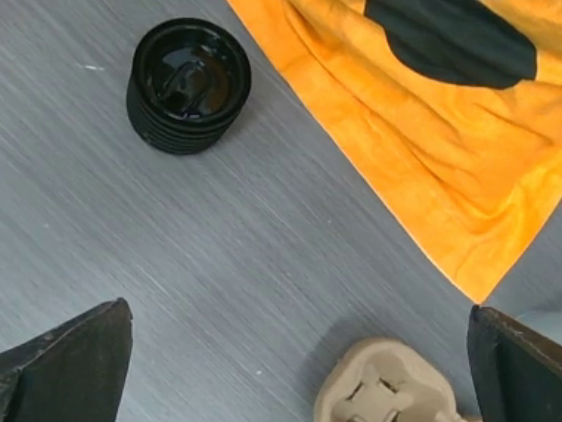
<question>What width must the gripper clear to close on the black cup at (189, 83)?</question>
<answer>8.6 cm</answer>
